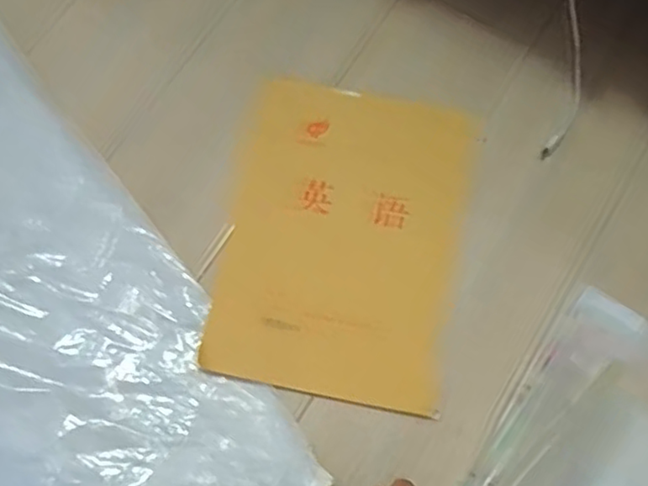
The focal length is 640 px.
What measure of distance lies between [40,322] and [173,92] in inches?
9.00

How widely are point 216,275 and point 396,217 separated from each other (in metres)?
0.156

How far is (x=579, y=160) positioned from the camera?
54.4 cm

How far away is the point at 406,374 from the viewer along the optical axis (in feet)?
1.640

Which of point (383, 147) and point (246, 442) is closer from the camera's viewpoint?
point (246, 442)

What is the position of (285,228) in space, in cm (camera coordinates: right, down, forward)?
(-3.2, -1.2, 53.3)

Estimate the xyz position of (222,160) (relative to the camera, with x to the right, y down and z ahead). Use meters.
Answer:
(-0.088, -0.072, 0.557)

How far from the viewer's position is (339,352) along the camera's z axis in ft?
1.660

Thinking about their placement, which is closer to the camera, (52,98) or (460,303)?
(460,303)

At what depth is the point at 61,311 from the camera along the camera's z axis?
505 mm

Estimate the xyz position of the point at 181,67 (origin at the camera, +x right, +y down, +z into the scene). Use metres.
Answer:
(-0.130, -0.160, 0.587)

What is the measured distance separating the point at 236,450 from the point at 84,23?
0.404 meters

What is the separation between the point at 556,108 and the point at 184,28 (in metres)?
0.347

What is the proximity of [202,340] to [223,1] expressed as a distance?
32.1cm

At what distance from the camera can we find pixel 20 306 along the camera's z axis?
502 millimetres

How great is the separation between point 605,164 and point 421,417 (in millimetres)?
268

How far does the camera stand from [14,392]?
48.2cm

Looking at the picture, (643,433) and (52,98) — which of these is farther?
(52,98)

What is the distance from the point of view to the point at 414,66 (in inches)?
23.06

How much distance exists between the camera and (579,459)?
0.464m

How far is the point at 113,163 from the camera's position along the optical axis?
55.8cm
